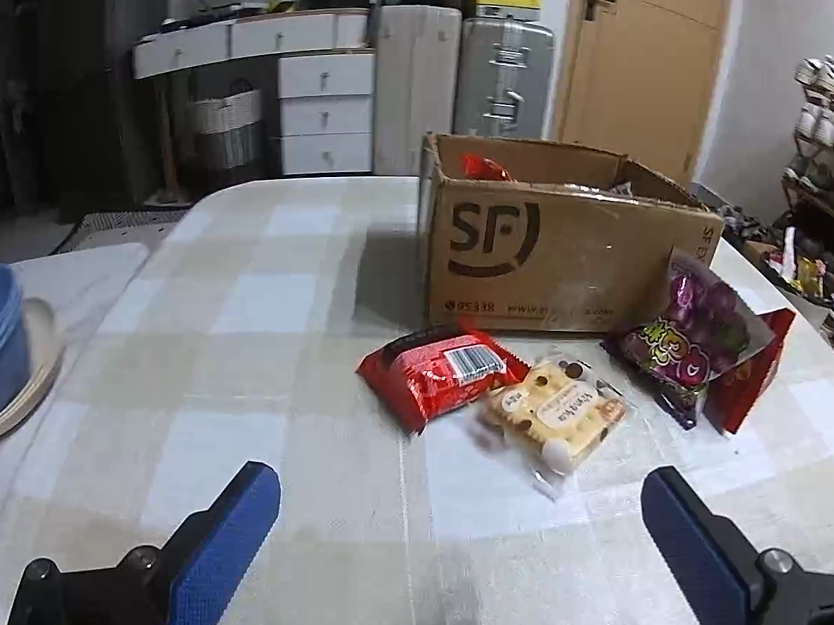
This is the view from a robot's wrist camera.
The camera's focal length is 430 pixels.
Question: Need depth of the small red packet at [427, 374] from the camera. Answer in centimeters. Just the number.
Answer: 27.3

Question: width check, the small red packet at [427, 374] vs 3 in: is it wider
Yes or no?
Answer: No

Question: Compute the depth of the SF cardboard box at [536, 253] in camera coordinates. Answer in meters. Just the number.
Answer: 0.312

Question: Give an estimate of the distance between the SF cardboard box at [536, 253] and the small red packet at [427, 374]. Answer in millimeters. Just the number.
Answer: 122

